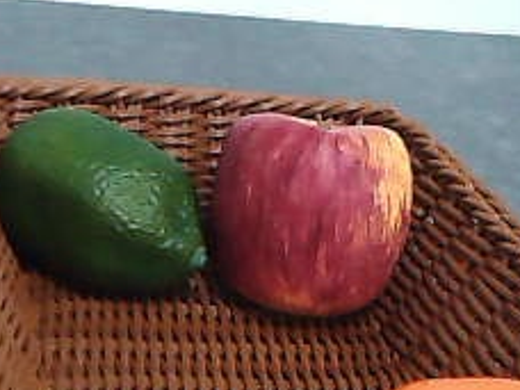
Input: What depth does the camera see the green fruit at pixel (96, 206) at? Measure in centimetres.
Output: 35 centimetres
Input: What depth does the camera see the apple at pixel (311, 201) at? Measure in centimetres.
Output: 34 centimetres
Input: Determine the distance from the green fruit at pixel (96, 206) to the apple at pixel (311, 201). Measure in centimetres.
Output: 7 centimetres
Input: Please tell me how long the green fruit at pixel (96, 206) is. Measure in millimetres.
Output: 80 millimetres
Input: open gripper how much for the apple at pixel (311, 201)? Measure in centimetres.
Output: 7 centimetres
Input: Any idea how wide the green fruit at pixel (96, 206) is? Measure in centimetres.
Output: 6 centimetres
